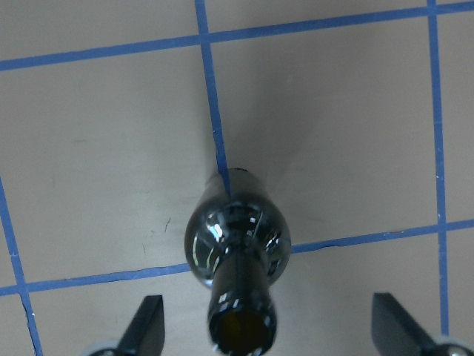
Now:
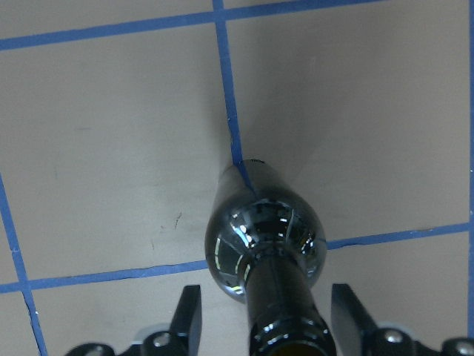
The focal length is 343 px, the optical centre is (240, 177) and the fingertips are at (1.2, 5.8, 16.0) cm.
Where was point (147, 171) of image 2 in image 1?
[139, 180]
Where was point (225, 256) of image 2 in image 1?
[201, 253]
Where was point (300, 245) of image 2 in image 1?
[265, 242]
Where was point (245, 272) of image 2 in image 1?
[215, 264]
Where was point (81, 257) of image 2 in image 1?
[76, 261]
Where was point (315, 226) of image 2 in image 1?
[281, 226]
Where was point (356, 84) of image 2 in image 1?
[330, 99]
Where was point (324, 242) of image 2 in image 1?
[288, 241]
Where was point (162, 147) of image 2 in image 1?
[153, 158]
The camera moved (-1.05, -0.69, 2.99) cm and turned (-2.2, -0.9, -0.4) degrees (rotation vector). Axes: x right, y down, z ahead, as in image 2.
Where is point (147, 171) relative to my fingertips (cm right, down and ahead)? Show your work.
Match in image 1: (139, 180)
Lens distortion: small
Corrected for the turn = (139, 180) rotated by (2.2, 0.9, 0.4) degrees = (145, 166)
Disparity in y = 166 - 171 = -5 px, too small to triangulate
Depth ~ 34.2 cm
Right of the camera = (x - centre x) * depth / focal length = (147 - 240) * 34.2 / 343 = -9.3 cm
Down from the camera = (y - centre y) * depth / focal length = (171 - 177) * 34.2 / 343 = -0.6 cm
Offset = (right, down, depth) - fingertips = (-9.3, -0.6, 34.2) - (1.2, 5.8, 16.0) = (-10.5, -6.4, 18.2) cm
If I closed now, would that point be between the fingertips? no
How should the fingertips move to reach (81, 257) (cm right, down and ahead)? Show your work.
Match in image 1: (76, 261)
Lens distortion: small
Corrected for the turn = (76, 261) rotated by (2.2, 0.9, 0.4) degrees = (83, 245)
Disparity in y = 245 - 257 = -12 px
Pixels from centre = 245 - 177 = 68 px
Depth = (focal length * move down - pixels from centre * move ahead) / disparity = (343 * (-0.69) - 68 * 2.99) / (-12) = (-236.67 - 203.32) / (-12) = -439.99 / (-12) = 36.7 cm
Right of the camera = (x - centre x) * depth / focal length = (81 - 240) * 36.7 / 343 = -17.0 cm
Down from the camera = (y - centre y) * depth / focal length = (257 - 177) * 36.7 / 343 = 8.6 cm
Offset = (right, down, depth) - fingertips = (-17.0, 8.6, 36.7) - (1.2, 5.8, 16.0) = (-18.2, 2.8, 20.7) cm
If I closed now, would that point be between the fingertips? no
